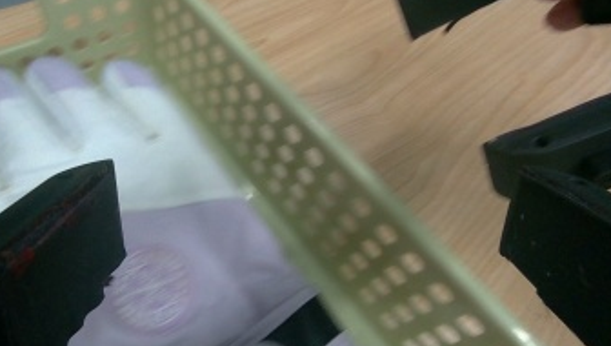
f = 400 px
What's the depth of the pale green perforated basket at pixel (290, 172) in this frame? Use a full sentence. Seen from the camera, the pale green perforated basket at pixel (290, 172) lies at a depth of 19.9 cm.
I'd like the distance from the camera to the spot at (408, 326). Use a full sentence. The spot at (408, 326) appears at a camera distance of 18.2 cm.
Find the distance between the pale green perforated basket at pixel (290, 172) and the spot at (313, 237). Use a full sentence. Measured point to point, the pale green perforated basket at pixel (290, 172) and the spot at (313, 237) are 3.8 cm apart.
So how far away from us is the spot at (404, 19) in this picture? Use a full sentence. In this image, the depth of the spot at (404, 19) is roughly 16.1 cm.
